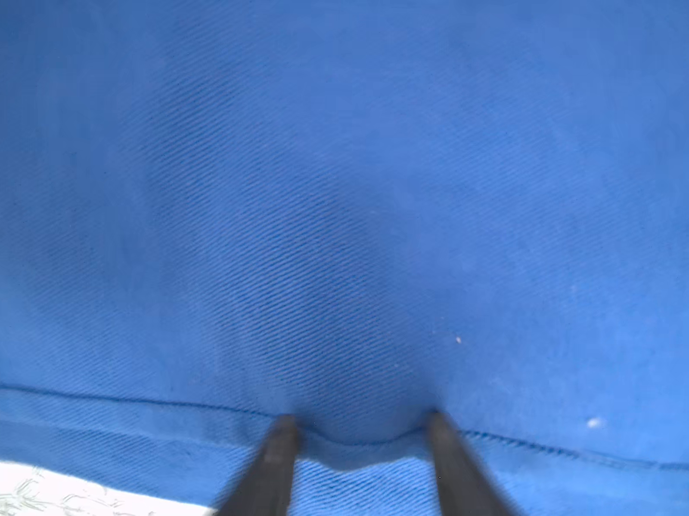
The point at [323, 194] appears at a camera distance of 8.8 centimetres.
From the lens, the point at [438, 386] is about 9.3 centimetres away.
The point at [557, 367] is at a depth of 8.6 centimetres.
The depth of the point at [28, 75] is 9.3 centimetres.
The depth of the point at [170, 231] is 9.5 centimetres.
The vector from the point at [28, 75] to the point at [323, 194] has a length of 9.6 centimetres.
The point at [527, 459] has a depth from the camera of 9.1 centimetres.
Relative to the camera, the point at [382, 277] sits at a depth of 9.0 centimetres.
